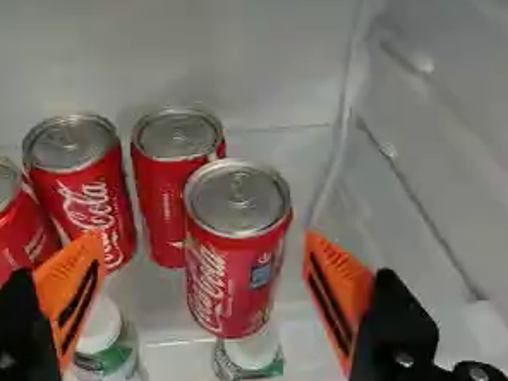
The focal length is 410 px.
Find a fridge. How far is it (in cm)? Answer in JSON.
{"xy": [445, 0], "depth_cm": 28.2}
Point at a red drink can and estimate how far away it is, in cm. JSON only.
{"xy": [234, 198], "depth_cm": 20.5}
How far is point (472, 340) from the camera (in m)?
0.258
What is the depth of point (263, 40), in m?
0.373
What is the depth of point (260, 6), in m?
0.354
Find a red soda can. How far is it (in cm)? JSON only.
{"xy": [174, 139], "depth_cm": 23.9}
